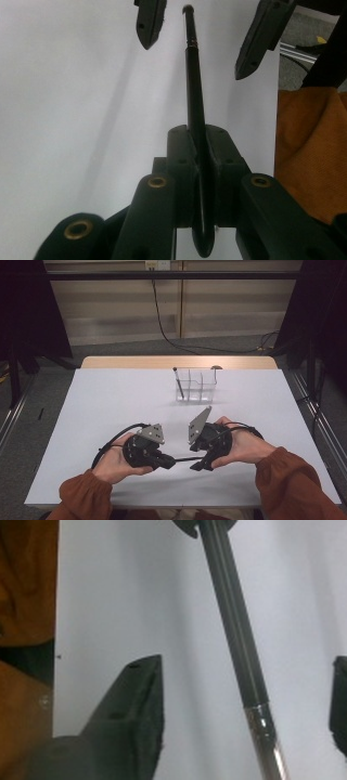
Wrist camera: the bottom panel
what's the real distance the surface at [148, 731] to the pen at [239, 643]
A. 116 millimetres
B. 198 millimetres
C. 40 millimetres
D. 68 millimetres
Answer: C
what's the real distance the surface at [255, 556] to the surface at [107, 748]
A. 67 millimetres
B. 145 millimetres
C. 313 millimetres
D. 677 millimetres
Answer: B
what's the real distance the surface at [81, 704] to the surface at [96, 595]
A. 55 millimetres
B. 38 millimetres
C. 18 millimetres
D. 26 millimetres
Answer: A
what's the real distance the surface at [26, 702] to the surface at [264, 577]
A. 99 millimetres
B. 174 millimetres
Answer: B
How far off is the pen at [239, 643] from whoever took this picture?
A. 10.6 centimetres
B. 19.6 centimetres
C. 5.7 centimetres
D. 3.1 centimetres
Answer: A
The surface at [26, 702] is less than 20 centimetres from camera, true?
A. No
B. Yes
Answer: A
